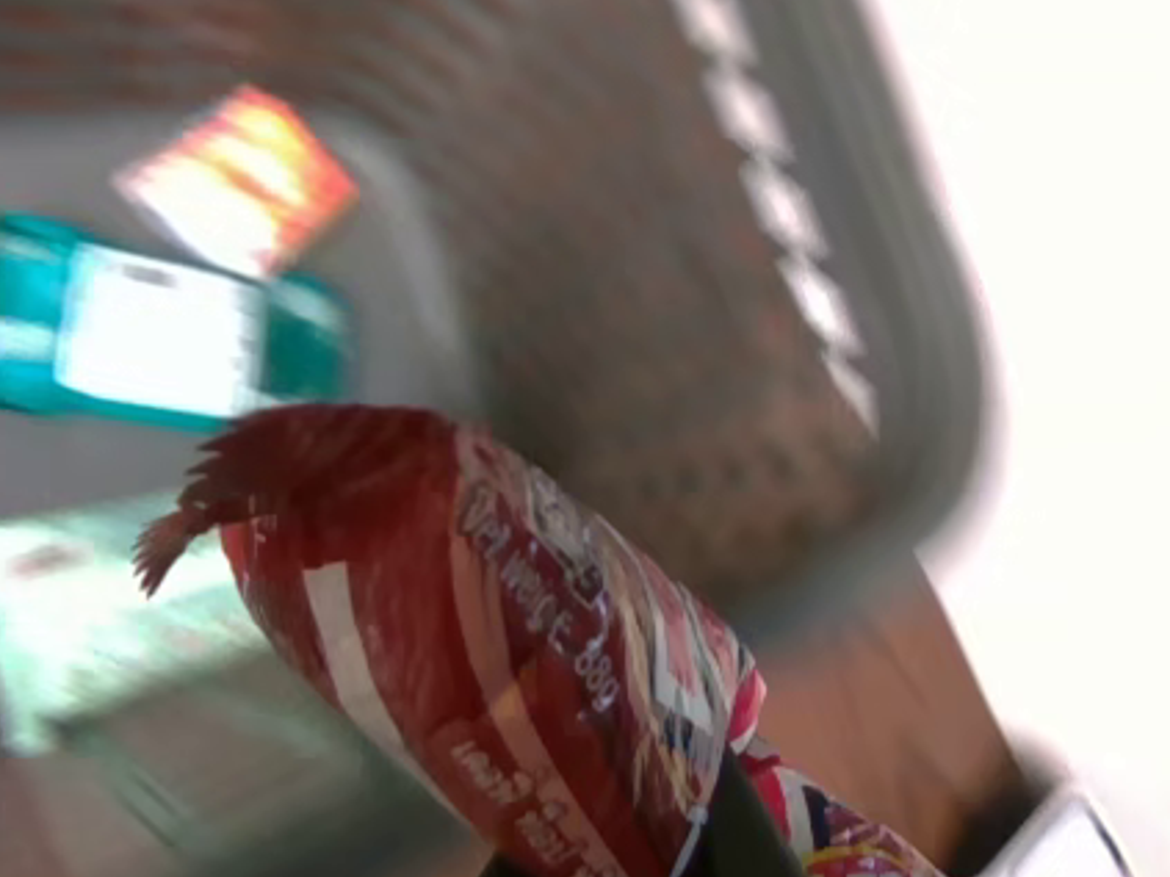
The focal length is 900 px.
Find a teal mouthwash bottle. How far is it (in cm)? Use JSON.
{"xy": [76, 325], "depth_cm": 32.8}
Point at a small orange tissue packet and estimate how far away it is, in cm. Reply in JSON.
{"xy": [242, 186], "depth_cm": 38.0}
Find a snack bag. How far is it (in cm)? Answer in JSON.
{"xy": [463, 607], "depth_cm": 5.8}
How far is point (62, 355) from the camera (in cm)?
32.4
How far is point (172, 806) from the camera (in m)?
0.353
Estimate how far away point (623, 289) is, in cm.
37.6
